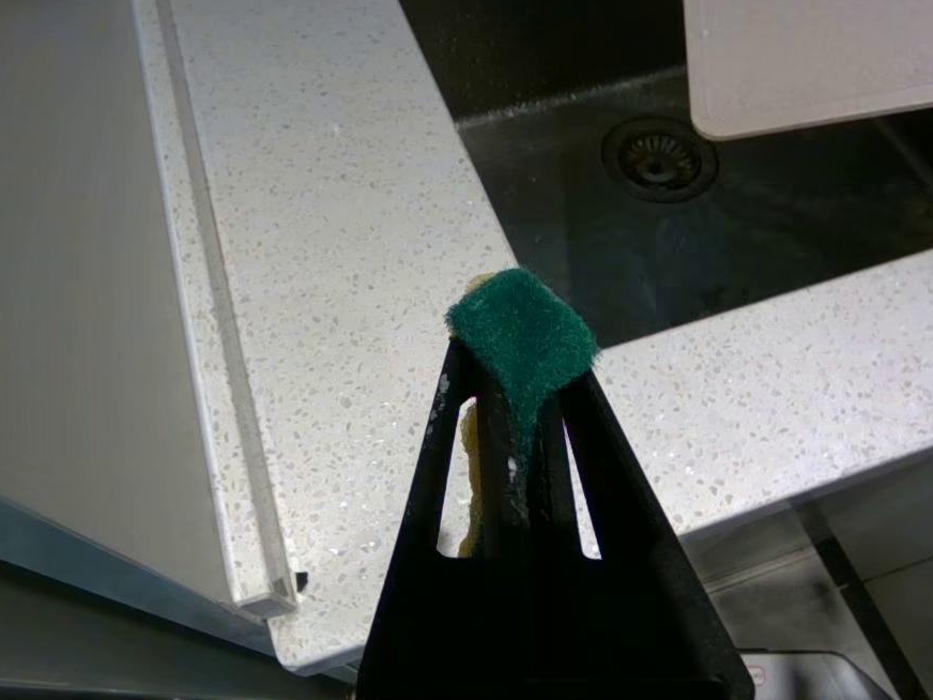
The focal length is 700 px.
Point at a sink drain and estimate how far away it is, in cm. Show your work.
Location: (657, 156)
Endpoints: (602, 159), (716, 159)
Apparent span = 716 - 602 = 114 px
Actual span ≈ 11.7 cm
Distance = focal length × actual span / apparent span = 700 × 11.7 / 114 = 71.8 cm
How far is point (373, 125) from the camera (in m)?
0.44
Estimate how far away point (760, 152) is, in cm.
72.0
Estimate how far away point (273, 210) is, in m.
0.41
